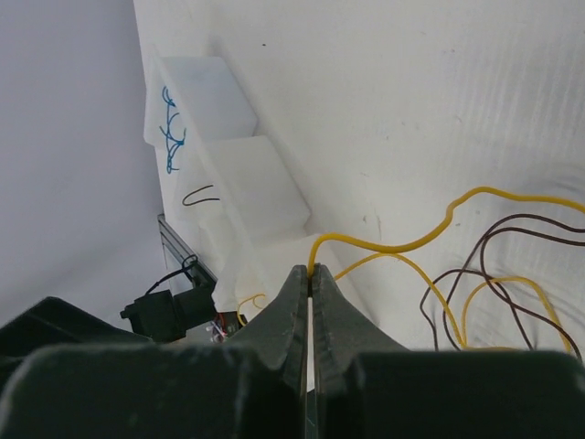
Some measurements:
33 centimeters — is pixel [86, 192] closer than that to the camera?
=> no
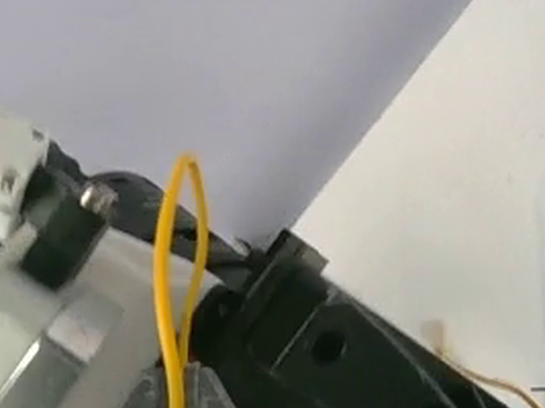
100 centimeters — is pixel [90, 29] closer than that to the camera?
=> yes
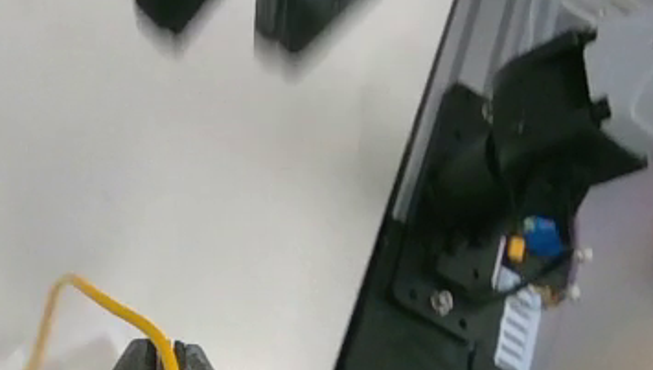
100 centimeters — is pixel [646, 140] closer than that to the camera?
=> yes
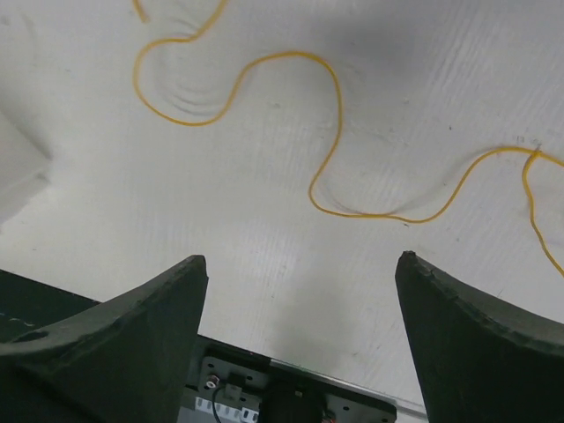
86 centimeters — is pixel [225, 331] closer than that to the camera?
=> yes
